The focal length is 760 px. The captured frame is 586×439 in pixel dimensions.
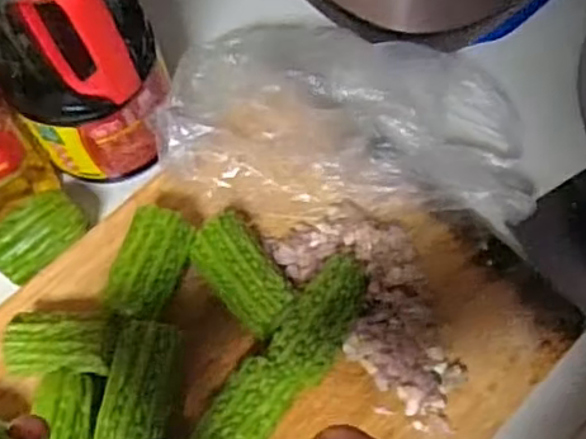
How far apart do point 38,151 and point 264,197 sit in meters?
0.151

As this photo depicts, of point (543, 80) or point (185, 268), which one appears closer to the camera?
point (185, 268)

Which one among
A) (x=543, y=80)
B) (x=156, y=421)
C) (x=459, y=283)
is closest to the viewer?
(x=156, y=421)

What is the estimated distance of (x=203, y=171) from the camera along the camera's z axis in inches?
20.62

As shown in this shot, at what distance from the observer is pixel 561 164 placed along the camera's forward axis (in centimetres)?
54.2

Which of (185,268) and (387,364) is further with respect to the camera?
(185,268)

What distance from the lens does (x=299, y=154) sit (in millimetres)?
518

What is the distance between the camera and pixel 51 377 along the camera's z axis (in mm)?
455

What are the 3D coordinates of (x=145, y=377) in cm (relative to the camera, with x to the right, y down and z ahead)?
(-8.5, 9.1, 44.1)

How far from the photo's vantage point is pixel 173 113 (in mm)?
505

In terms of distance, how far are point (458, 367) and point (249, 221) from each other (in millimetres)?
168

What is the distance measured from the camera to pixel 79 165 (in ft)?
1.671

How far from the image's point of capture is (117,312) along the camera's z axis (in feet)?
1.496

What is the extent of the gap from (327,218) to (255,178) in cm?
6.0

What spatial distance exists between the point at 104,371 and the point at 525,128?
346mm

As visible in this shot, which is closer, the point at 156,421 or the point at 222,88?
the point at 156,421

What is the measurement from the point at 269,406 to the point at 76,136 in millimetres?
207

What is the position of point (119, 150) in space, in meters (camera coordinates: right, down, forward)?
(-0.113, -0.045, 0.503)

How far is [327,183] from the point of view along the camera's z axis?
518 mm

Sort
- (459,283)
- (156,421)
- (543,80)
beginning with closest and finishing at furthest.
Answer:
(156,421), (459,283), (543,80)

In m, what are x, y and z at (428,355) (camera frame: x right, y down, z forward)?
(0.083, 0.084, 0.468)

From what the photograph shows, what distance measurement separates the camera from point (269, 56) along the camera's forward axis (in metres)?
0.513
